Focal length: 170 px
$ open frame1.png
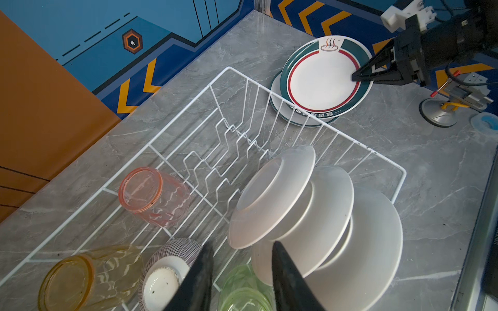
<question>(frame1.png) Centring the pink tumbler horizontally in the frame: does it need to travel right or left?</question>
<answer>Right</answer>
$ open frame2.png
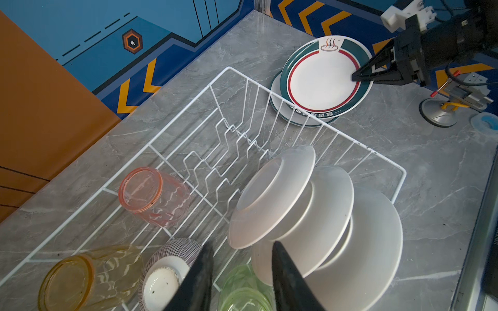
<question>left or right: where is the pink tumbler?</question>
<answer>Left</answer>
